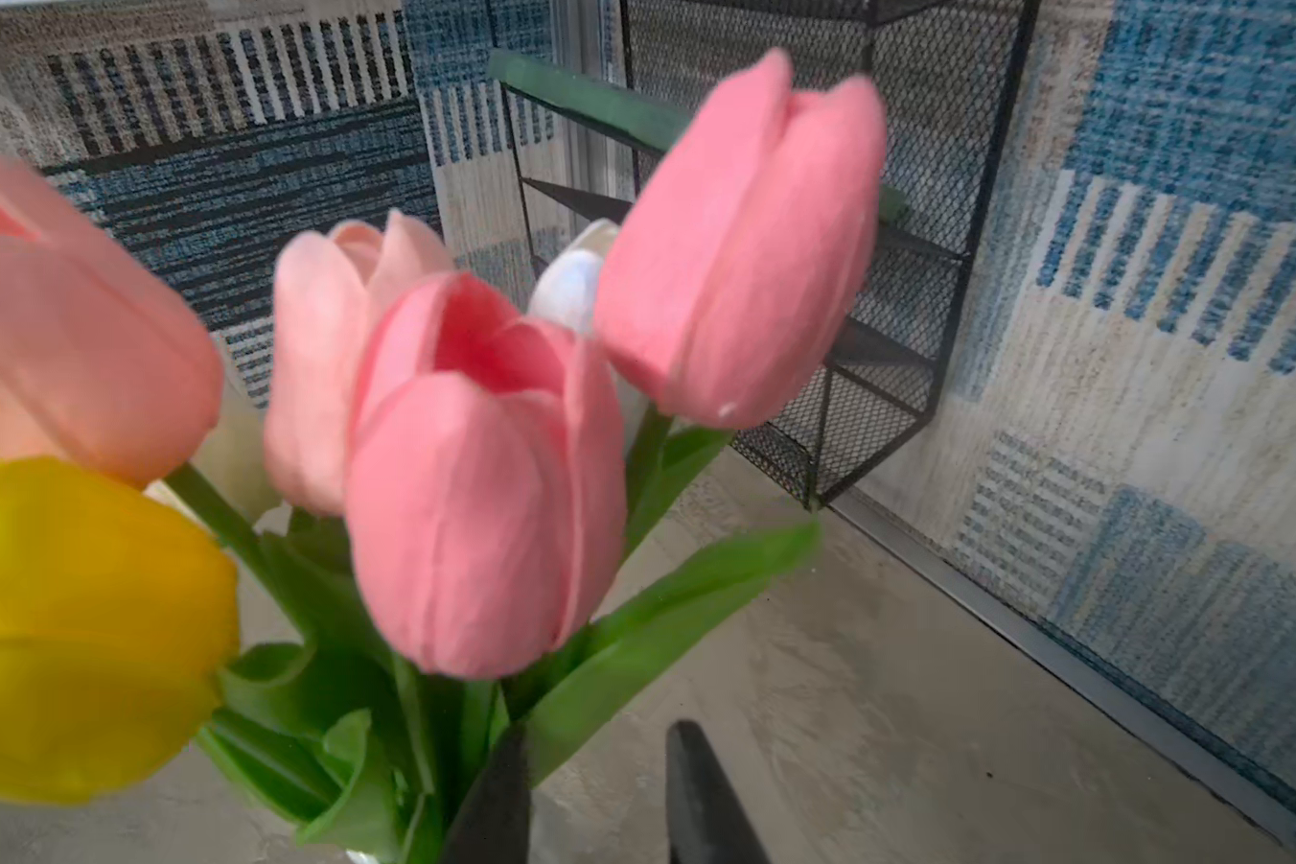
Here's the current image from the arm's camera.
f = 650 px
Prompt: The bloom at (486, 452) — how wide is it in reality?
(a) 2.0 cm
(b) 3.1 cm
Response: (b) 3.1 cm

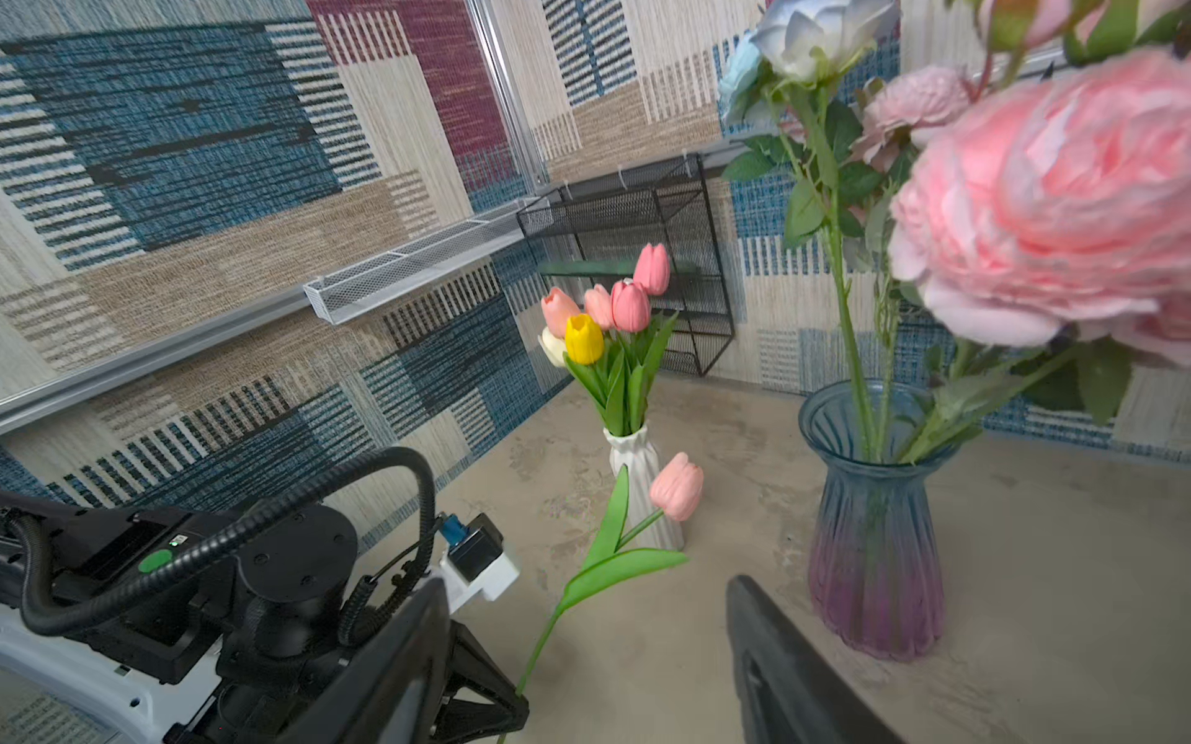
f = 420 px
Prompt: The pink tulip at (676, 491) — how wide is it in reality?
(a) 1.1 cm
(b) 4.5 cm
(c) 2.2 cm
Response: (b) 4.5 cm

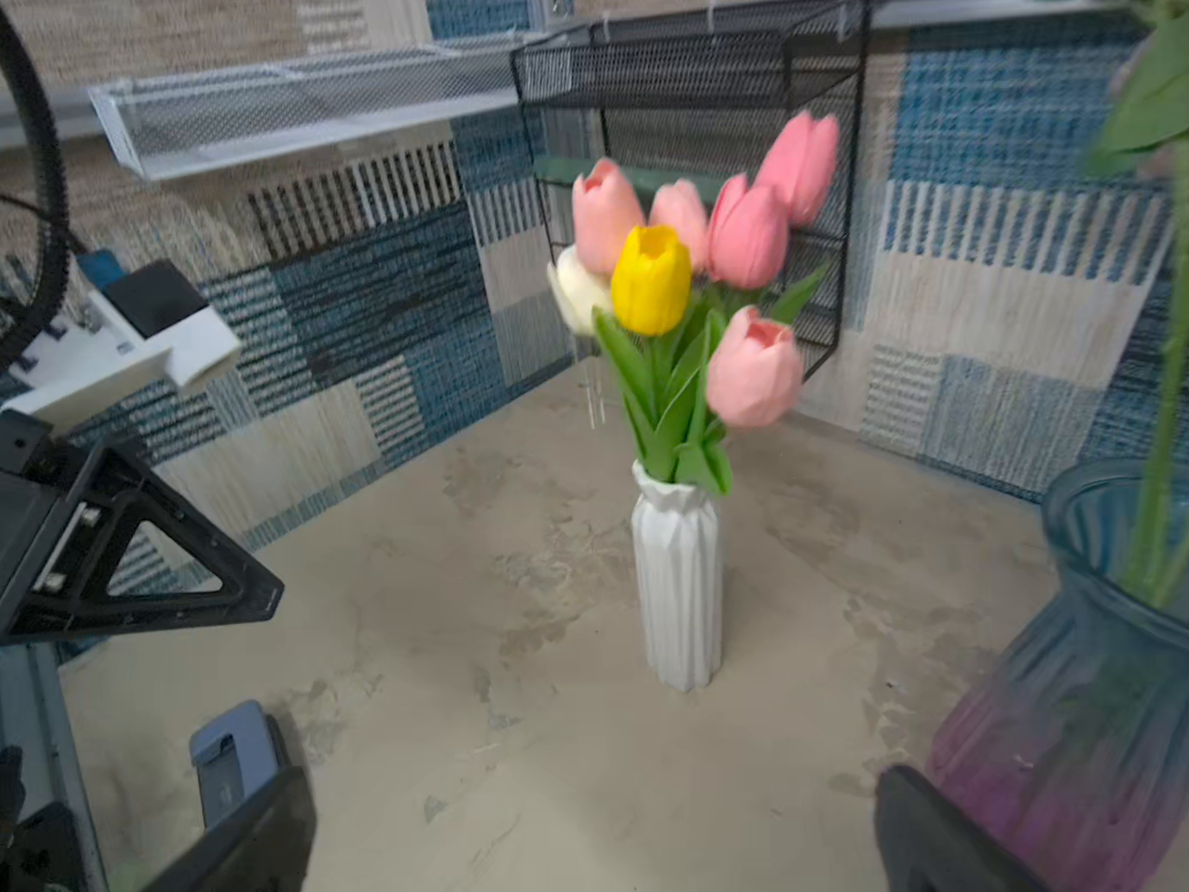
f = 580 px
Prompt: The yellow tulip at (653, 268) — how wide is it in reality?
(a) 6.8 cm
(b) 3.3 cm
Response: (b) 3.3 cm

